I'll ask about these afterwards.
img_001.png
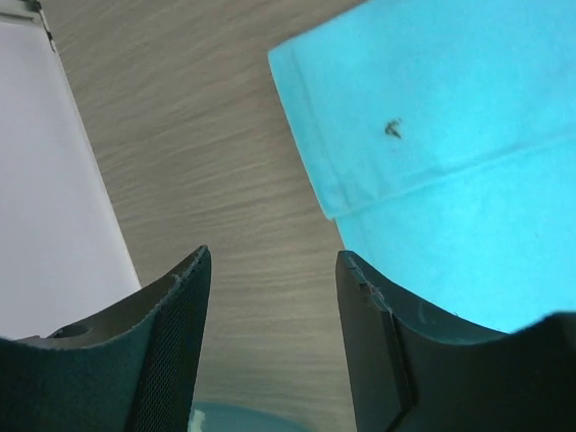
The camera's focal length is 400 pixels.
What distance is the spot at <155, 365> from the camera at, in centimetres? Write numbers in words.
eight centimetres
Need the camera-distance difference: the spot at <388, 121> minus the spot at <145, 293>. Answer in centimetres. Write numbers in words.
sixteen centimetres
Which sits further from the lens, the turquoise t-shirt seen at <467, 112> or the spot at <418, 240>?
the spot at <418, 240>
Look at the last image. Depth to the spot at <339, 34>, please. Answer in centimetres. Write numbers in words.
twenty-six centimetres
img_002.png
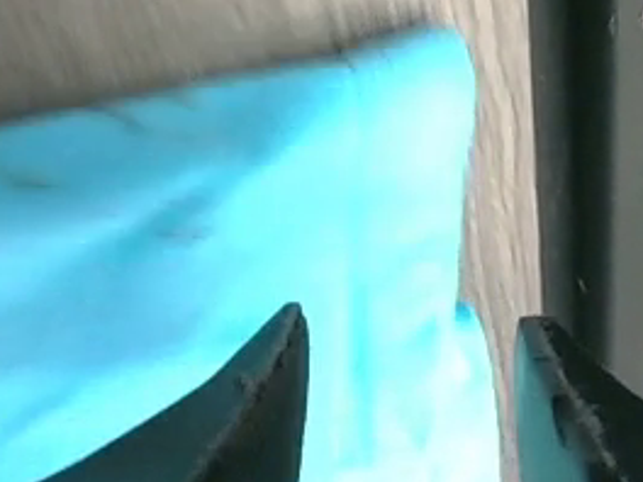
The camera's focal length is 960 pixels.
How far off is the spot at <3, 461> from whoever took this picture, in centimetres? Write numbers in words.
twenty centimetres
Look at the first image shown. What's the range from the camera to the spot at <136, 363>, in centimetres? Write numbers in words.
seven centimetres
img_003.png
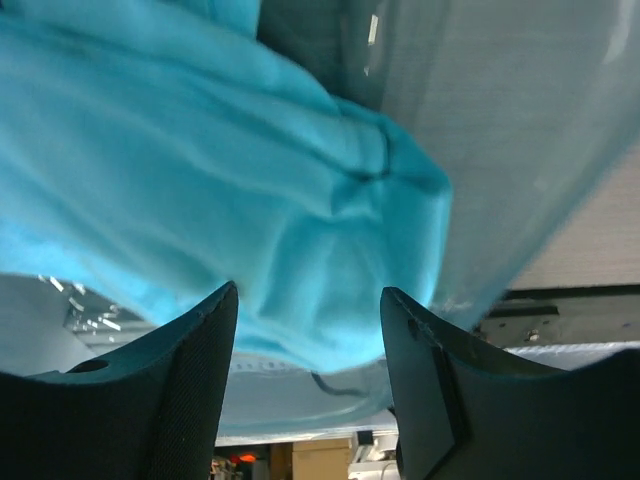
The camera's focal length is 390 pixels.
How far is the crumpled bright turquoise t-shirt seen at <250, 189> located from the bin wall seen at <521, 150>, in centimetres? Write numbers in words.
thirteen centimetres
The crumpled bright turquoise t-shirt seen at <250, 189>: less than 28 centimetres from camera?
yep
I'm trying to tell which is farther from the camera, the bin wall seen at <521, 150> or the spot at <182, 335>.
the bin wall seen at <521, 150>
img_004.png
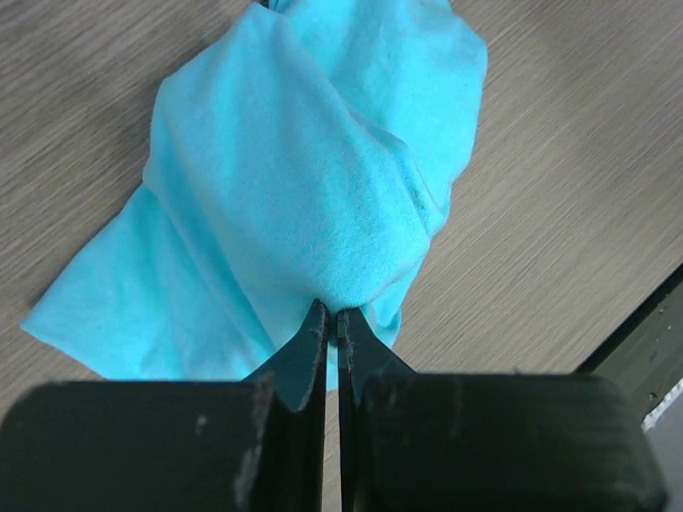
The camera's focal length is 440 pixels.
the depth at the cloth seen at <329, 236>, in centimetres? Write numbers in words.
fourteen centimetres
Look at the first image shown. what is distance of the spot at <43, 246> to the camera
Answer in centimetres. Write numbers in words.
thirty-eight centimetres
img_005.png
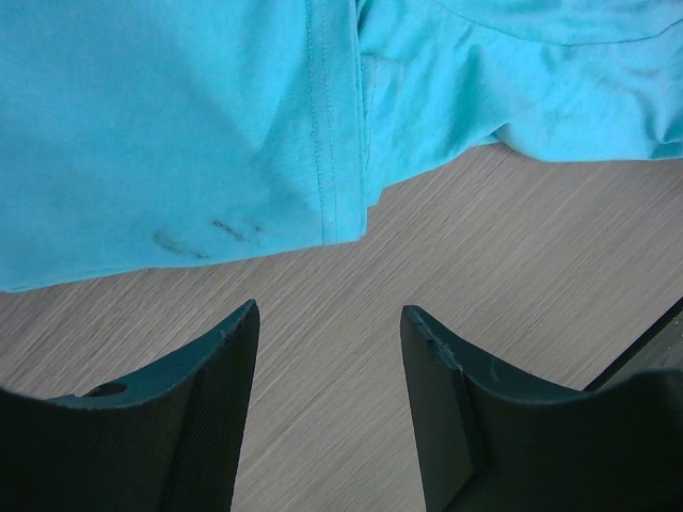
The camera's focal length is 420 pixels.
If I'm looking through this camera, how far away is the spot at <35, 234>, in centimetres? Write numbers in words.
seventeen centimetres
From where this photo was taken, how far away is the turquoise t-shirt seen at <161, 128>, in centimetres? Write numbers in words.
sixteen centimetres
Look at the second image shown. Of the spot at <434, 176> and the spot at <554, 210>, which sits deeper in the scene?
the spot at <554, 210>
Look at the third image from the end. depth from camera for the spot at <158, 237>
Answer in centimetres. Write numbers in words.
fifteen centimetres
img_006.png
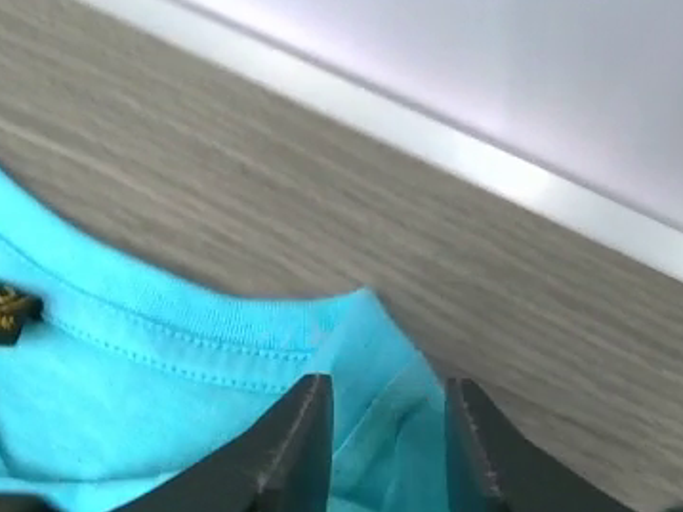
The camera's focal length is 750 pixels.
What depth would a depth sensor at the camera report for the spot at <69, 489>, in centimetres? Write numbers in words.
seventeen centimetres
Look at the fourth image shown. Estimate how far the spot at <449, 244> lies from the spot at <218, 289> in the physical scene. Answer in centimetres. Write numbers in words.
seventeen centimetres
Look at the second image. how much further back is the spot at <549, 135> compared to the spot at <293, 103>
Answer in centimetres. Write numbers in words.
four centimetres
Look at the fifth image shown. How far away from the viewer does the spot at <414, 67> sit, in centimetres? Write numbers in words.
nineteen centimetres
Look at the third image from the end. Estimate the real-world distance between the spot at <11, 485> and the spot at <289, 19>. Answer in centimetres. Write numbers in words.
twenty-one centimetres
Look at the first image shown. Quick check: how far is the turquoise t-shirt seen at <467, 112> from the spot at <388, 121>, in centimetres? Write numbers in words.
five centimetres
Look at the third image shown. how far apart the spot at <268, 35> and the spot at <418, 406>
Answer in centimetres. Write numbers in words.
thirteen centimetres
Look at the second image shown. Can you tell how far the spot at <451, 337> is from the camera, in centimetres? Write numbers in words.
twenty-two centimetres
